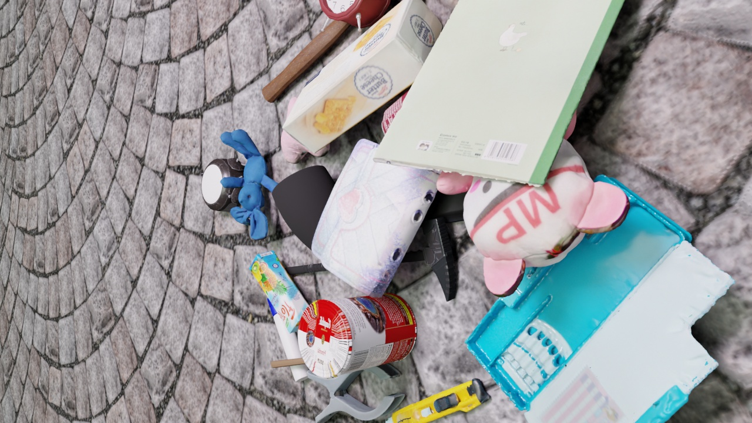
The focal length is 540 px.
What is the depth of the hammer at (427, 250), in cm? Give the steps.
Edges: (290, 275), (448, 223)
True size parallel to the image plane: about 22.1 cm
Apparent size = sqrt((448 - 290)^2 + (275 - 223)^2) = 166 px
Distance = focal length * true size / apparent size = 540 * 22.1 / 166 = 71.9 cm
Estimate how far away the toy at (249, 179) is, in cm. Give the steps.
Edges: (232, 131), (266, 237)
True size parallel to the image plane: about 17.6 cm
Apparent size = sqrt((266 - 232)^2 + (237 - 131)^2) = 111 px
Distance = focal length * true size / apparent size = 540 * 17.6 / 111 = 85.6 cm
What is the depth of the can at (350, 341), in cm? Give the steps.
Edges: (297, 341), (416, 330)
True size parallel to the image plane: about 14.1 cm
Apparent size = sqrt((416 - 297)^2 + (341 - 330)^2) = 120 px
Distance = focal length * true size / apparent size = 540 * 14.1 / 120 = 63.5 cm
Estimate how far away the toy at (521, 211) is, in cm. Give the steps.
Edges: (482, 272), (628, 200)
True size parallel to the image plane: about 15.0 cm
Apparent size = sqrt((628 - 482)^2 + (272 - 200)^2) = 163 px
Distance = focal length * true size / apparent size = 540 * 15.0 / 163 = 49.7 cm
